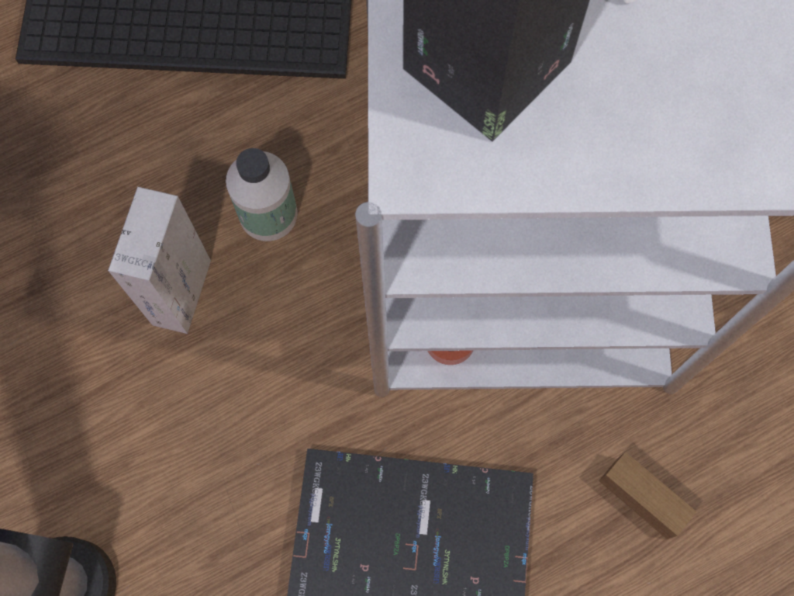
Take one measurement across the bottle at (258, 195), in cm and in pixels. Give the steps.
Real size ≈ 5.9 cm
Edges: (232, 204), (291, 184)
Size in the image = √((291 - 232)² + (204 - 184)²) = 62 px
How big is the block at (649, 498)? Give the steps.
Real size ≈ 8.3 cm
Edges: (611, 466), (683, 527)
Size in the image = √((683 - 611)² + (527 - 466)²) = 94 px
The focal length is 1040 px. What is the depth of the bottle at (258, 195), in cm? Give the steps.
Depth = focal length · real size / size in the image = 1040 · 5.9 / 62 = 99.0 cm
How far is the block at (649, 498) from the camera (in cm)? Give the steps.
Depth = focal length · real size / size in the image = 1040 · 8.3 / 94 = 91.8 cm
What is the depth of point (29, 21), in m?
1.132
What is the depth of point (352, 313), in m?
1.047
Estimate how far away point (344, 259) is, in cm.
106.5
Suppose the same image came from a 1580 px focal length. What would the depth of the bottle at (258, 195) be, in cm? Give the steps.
Depth = focal length · real size / size in the image = 1580 · 5.9 / 62 = 150.4 cm
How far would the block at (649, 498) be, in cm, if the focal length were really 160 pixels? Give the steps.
Depth = focal length · real size / size in the image = 160 · 8.3 / 94 = 14.1 cm
